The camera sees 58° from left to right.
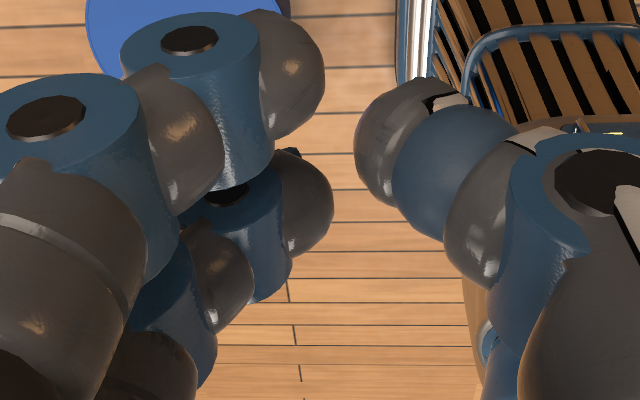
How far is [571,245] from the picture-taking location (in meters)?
0.070

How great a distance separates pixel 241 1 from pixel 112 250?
122.0 centimetres

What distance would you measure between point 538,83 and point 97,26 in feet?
3.015

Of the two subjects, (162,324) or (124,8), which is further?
(124,8)

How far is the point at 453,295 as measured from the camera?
2.099 m

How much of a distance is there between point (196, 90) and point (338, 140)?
1581 mm

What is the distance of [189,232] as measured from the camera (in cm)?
10.0

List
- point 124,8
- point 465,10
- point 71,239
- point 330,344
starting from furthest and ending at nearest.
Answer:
point 330,344 → point 124,8 → point 465,10 → point 71,239

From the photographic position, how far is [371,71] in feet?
4.921

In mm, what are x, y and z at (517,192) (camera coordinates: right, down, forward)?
(26, -1, 77)

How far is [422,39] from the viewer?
1.200m

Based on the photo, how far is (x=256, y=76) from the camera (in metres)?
0.088

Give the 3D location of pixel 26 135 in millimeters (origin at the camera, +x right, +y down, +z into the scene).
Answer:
(-35, -8, 69)

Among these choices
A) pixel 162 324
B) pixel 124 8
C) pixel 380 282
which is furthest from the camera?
pixel 380 282

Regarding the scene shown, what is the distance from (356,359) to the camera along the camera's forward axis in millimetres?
2410

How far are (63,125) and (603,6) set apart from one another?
1087mm

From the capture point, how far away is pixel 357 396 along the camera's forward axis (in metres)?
2.612

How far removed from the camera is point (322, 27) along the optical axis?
56.07 inches

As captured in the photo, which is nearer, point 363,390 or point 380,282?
point 380,282

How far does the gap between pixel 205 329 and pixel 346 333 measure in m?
2.248

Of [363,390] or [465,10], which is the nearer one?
[465,10]

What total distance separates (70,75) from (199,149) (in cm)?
2.0

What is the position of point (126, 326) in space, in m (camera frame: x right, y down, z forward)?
(-0.028, 0.019, 0.086)
